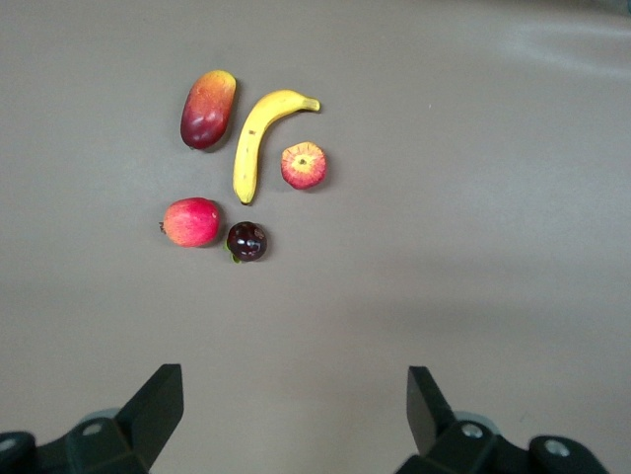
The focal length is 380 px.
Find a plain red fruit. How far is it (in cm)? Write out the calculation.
Pixel: (191, 219)
Edges: (163, 222), (219, 222)
Apparent span = 219 − 163 = 56 px
Real span ≈ 7.9 cm
Depth = focal length × real span ÷ apparent span = 380 × 7.9 ÷ 56 = 53.6 cm
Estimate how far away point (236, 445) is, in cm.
63.3
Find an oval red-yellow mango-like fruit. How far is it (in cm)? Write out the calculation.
Pixel: (207, 111)
Edges: (196, 149), (218, 70)
Apparent span = √((218 − 196)² + (149 − 70)²) = 82 px
Real span ≈ 11.8 cm
Depth = focal length × real span ÷ apparent span = 380 × 11.8 ÷ 82 = 54.7 cm
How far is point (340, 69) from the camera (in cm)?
58.9
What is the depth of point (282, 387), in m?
0.625
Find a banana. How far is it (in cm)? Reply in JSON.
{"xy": [283, 103], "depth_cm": 56.4}
